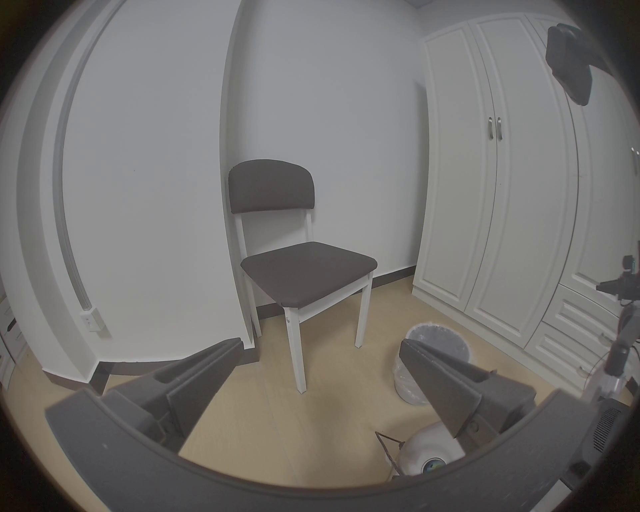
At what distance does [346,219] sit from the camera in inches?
38.16

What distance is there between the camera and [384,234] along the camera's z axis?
44.95 inches

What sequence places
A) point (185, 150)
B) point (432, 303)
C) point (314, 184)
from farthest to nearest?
point (432, 303) > point (314, 184) > point (185, 150)

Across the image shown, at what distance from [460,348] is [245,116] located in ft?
4.031

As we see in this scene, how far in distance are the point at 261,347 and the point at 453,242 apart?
1142 mm

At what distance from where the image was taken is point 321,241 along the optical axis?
949mm

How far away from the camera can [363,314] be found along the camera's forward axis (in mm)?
677

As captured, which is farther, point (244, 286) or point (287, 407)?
point (244, 286)

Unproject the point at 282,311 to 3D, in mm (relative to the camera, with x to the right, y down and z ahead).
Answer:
(-221, 323, 973)

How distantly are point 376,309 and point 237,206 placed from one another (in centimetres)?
94.3

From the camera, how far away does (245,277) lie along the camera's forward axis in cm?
68.2

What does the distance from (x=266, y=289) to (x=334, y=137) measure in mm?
808

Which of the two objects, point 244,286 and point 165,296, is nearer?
point 165,296

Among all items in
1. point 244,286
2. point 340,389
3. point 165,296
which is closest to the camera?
point 165,296

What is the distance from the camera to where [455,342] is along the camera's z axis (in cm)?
46.5

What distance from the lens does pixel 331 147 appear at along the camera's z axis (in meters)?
0.792

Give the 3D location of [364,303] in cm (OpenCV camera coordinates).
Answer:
(17.3, 18.5, 65.3)

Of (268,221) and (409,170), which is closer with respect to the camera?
(268,221)

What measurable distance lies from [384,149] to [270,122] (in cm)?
68.6

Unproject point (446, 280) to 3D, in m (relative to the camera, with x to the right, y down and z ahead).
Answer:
(0.750, 0.146, 0.879)

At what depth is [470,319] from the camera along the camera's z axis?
2.436ft

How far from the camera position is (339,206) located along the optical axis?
3.040 feet

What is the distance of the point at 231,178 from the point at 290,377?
78.6 cm
